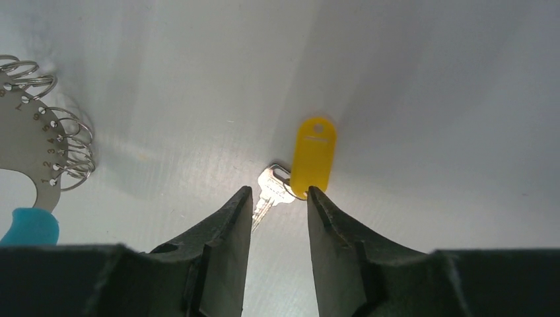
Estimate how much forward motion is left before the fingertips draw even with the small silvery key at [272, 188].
around 1.5cm
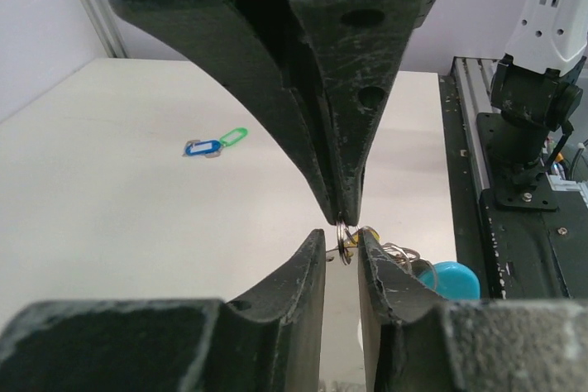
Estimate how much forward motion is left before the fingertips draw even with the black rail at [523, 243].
around 12.0cm
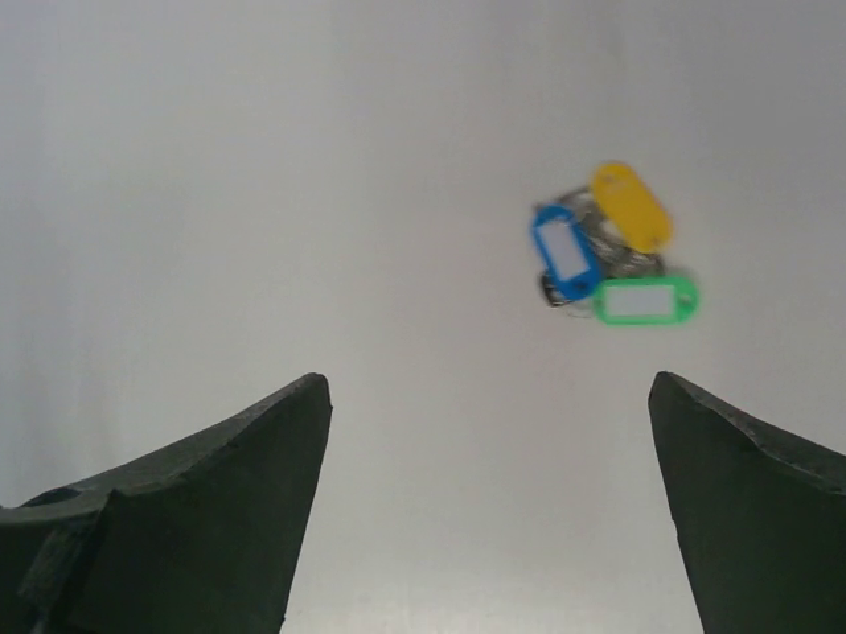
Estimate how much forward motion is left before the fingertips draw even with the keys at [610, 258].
around 11.2cm
